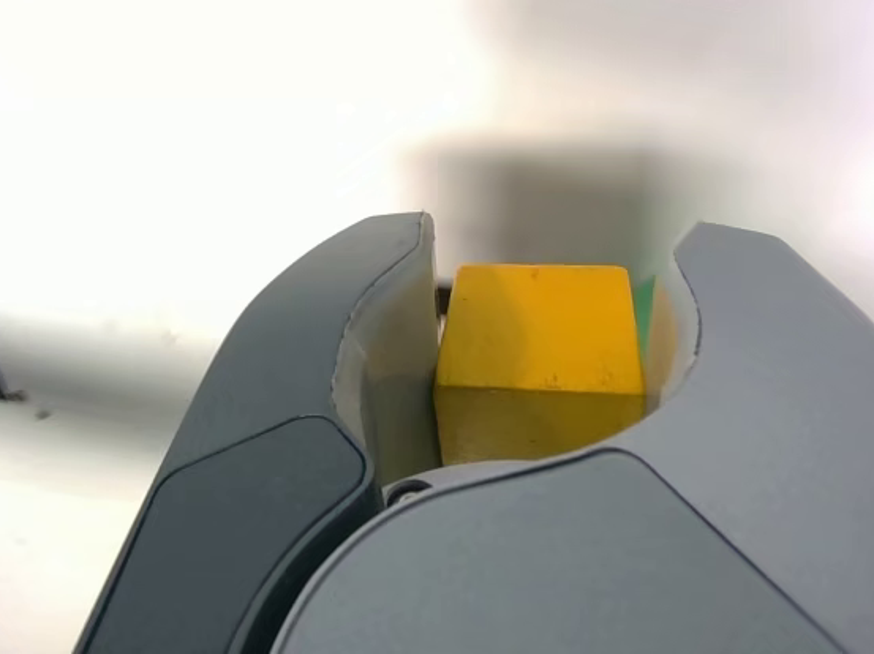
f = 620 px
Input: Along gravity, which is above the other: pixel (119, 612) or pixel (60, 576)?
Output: pixel (119, 612)
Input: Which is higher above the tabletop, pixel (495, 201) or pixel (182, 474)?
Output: pixel (182, 474)
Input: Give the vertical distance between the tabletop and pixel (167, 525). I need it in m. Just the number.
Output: 0.154
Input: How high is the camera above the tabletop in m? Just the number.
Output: 0.189
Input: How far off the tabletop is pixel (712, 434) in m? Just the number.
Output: 0.144
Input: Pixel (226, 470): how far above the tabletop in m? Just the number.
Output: 0.147
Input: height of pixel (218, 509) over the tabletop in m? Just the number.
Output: 0.152
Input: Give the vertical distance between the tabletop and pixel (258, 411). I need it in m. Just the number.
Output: 0.139
